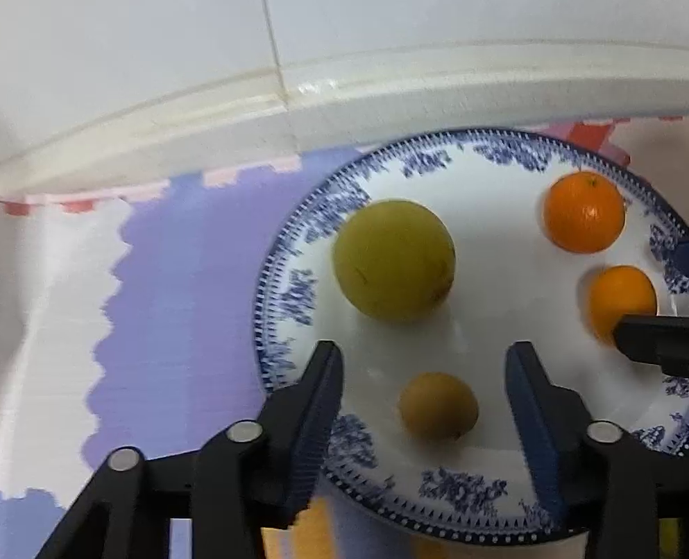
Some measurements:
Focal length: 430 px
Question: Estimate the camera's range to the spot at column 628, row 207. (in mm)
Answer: about 188 mm

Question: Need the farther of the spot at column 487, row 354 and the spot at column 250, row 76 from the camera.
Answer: the spot at column 250, row 76

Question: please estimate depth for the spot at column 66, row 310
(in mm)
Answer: about 223 mm

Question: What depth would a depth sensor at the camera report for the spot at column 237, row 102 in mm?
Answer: about 231 mm

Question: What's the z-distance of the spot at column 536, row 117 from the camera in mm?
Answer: about 237 mm

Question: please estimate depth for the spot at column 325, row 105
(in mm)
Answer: about 229 mm

